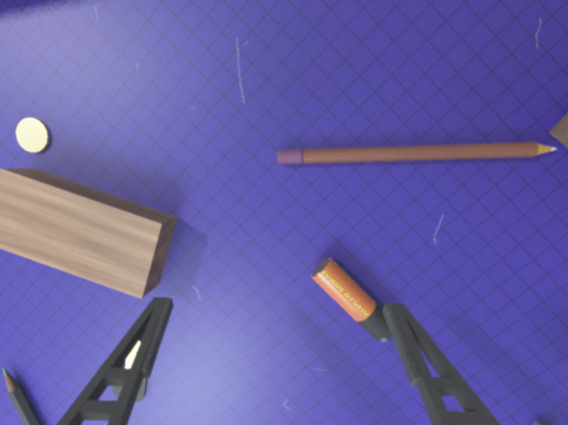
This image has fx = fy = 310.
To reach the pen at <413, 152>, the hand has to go right.
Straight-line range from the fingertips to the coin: 165 mm.
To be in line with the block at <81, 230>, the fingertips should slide 98 mm to the left.
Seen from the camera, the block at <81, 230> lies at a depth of 157 mm.
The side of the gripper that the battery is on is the right.
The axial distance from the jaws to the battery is 32 mm.
